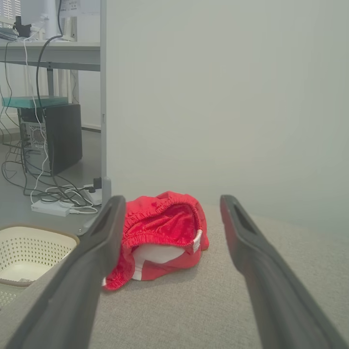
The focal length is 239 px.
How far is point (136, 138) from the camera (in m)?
0.90
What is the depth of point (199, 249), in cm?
33.9
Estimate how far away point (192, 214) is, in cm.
31.3
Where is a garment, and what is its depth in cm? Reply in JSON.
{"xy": [162, 228], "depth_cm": 30.2}
